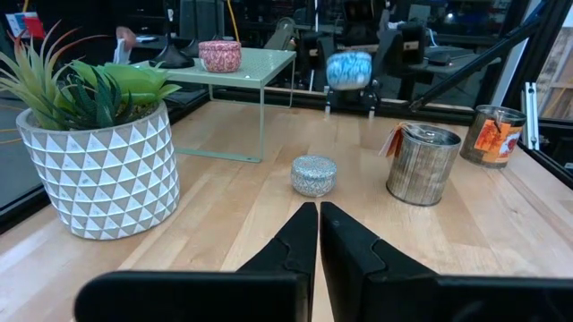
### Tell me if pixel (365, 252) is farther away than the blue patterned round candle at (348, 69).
No

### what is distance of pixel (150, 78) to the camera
Maybe 28.0 centimetres.

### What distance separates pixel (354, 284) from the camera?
Roughly 6.5 centimetres.

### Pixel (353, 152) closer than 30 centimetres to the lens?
No

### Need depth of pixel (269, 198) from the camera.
38.1 centimetres from the camera.

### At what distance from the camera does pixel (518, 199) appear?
Looks like 41.0 centimetres.

